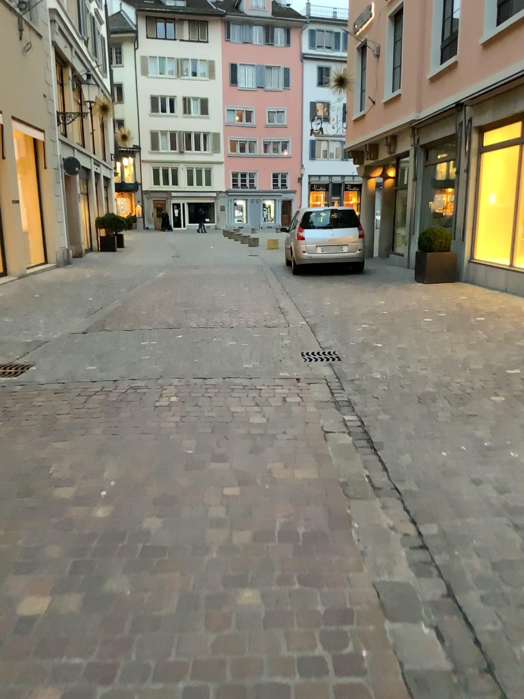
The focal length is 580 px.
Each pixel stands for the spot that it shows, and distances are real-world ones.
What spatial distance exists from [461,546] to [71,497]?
68.3 inches

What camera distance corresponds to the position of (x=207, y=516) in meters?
2.55

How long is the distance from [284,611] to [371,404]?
2181 mm

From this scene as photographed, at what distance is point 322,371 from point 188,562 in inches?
103

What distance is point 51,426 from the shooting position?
3664 millimetres

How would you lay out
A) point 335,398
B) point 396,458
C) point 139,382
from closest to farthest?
point 396,458 < point 335,398 < point 139,382

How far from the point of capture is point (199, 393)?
4.20 meters

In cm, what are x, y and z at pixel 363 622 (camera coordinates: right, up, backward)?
(33, -90, -187)

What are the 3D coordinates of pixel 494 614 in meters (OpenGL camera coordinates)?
(0.77, -0.90, -1.92)

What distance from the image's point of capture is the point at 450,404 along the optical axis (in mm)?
3873

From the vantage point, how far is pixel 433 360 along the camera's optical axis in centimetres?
478

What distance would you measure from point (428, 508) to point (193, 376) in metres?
2.36

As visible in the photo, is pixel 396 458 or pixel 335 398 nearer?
pixel 396 458

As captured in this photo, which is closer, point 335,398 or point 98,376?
point 335,398

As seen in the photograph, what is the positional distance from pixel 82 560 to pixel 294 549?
32.4 inches

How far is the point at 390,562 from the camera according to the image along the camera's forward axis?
221 centimetres

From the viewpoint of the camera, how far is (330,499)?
2703 mm

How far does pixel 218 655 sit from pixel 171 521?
0.83m

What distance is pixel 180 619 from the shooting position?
1.89 m

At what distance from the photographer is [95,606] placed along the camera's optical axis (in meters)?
1.97

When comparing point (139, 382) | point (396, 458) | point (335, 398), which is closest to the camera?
point (396, 458)

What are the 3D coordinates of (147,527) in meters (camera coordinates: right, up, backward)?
(-0.48, -0.78, -2.46)
